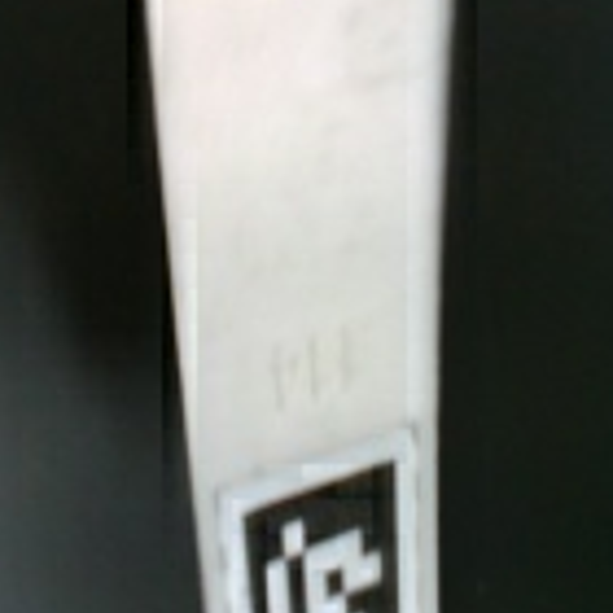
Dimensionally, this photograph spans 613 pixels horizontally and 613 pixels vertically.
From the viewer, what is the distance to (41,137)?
9.7 cm

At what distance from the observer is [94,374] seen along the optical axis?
106 millimetres

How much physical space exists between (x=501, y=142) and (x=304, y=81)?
2.02 inches

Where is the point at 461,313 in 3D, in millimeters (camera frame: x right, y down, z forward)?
(27, 1, 118)

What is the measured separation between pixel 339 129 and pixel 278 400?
0.062ft

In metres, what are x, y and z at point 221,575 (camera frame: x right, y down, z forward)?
(-0.010, 0.018, 0.084)

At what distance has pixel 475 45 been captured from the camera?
108 millimetres

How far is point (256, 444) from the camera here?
0.081m

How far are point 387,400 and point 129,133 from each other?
4.4 cm

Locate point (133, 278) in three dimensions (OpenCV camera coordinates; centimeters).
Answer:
(-2.6, -0.2, 10.4)

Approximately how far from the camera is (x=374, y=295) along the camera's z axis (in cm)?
8.0

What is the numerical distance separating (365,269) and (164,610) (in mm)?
59

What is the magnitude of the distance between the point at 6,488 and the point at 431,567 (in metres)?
0.065

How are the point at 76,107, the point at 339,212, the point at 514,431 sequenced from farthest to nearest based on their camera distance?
the point at 514,431, the point at 76,107, the point at 339,212

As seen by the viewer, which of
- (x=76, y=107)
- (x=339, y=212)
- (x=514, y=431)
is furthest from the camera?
(x=514, y=431)

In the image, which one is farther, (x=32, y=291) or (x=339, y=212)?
(x=32, y=291)

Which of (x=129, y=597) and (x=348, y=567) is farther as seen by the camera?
(x=129, y=597)

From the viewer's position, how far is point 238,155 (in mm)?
73

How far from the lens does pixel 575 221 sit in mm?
119

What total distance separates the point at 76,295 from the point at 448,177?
59 millimetres

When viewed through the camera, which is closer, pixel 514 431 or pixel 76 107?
pixel 76 107

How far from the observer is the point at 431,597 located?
0.301ft

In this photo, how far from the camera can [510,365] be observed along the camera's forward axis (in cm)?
12.3
